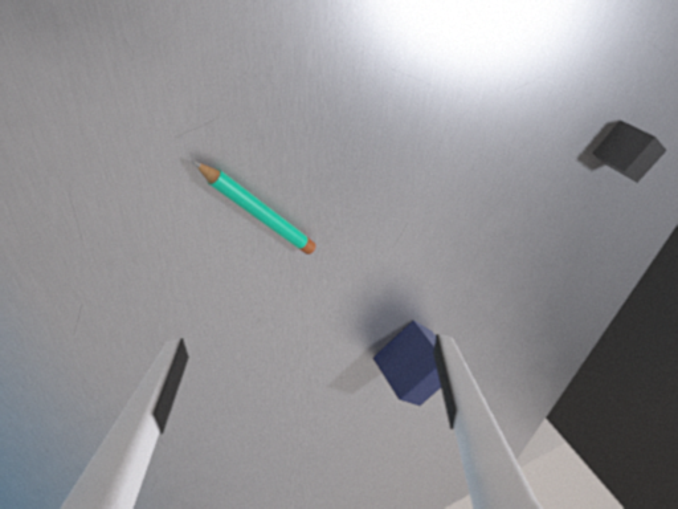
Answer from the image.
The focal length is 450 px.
> So if I just push forward from here, do I pass within 50 mm of the marker? (Y/N)
N
> which one closer to gripper, the point at (106,113) or the block near (411,363)?
the point at (106,113)
> How far forward along the approach axis does the marker sit relative to the gripper's fingertips? A rough figure will do.
188 mm
> 200 mm forward along the gripper axis — would that still leave it short of the point at (424,251)? (Y/N)
Y
